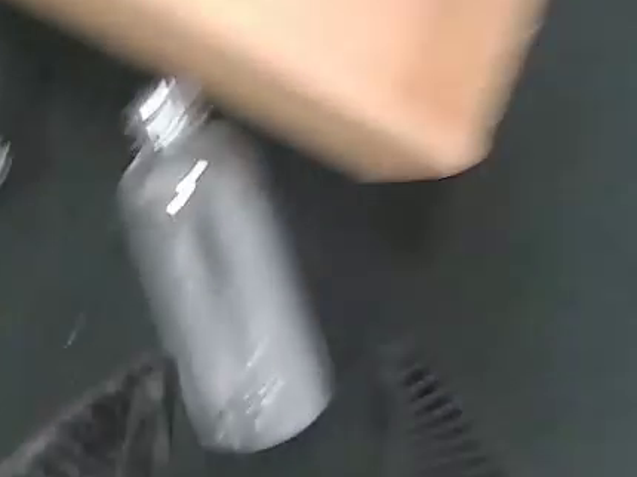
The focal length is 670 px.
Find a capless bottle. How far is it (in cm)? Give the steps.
Position in the image: (221, 299)
Edges: (151, 86), (279, 443)
Span in the image = sqrt((279 - 151)^2 + (443 - 86)^2) = 379 px
Real span ≈ 12.4 cm
Distance from the camera = focal length * real span / span in the image = 670 * 12.4 / 379 = 21.9 cm
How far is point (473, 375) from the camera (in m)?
0.273
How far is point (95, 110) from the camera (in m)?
0.205
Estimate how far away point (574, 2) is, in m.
0.274
